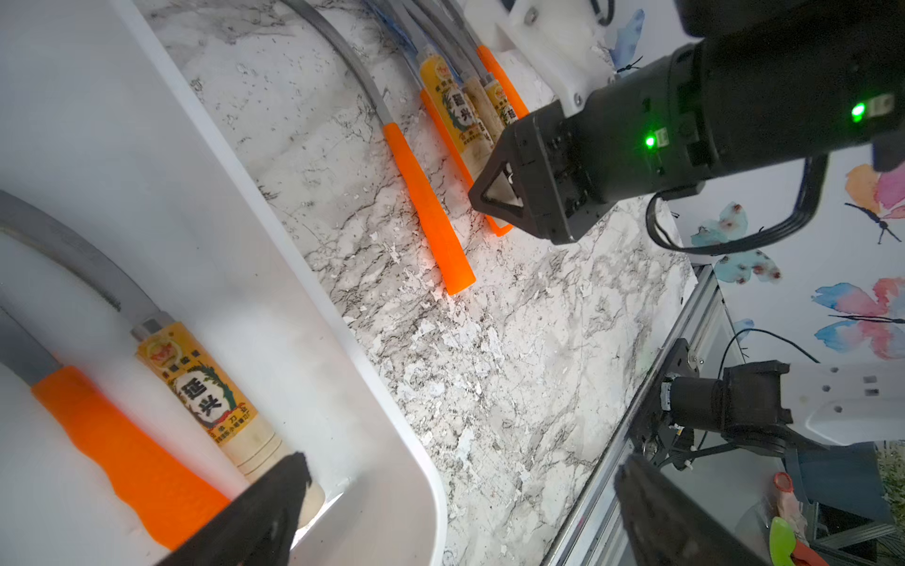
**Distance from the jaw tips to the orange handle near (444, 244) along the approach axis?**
Roughly 0.194m

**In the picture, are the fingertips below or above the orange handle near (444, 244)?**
Below

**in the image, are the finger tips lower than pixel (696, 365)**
Yes

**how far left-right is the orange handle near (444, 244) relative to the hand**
0.009m left

